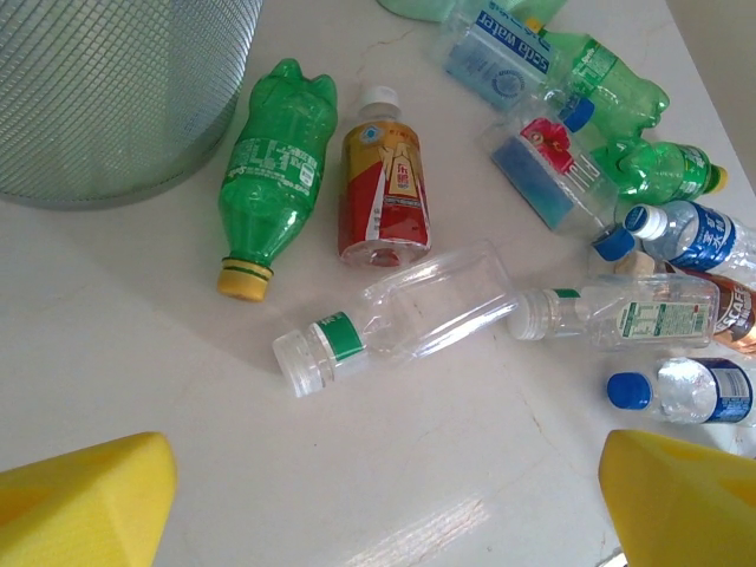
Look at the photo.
<question>Is the green bottle at (x=272, y=167)'s width under 0.089 metres?</question>
<answer>yes</answer>
<question>Depth estimate for the green bottle at (x=272, y=167), please.</question>
<answer>That's 0.279 metres.</answer>
<question>So how far away from us is the red-and-gold labelled bottle at (x=382, y=189) in this picture?</question>
<answer>It's about 0.307 metres away.</answer>
